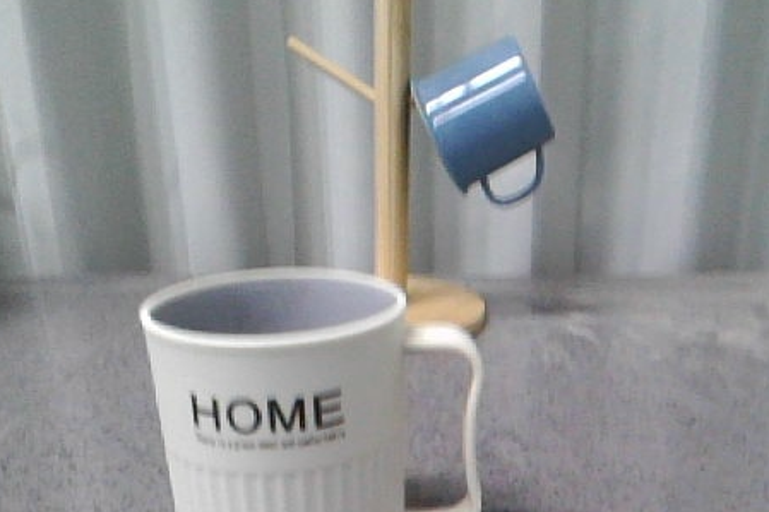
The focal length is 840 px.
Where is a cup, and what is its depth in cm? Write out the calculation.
Location: (480, 107)
Edge pixels: (438, 154), (542, 105)
Apparent size = sqrt((542 - 438)^2 + (154 - 105)^2) = 115 px
Physical size ≈ 6.7 cm
Distance from the camera = focal length * physical size / apparent size = 840 * 6.7 / 115 = 48.9 cm
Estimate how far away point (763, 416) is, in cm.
42.8
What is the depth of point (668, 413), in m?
0.43
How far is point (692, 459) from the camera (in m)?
0.38
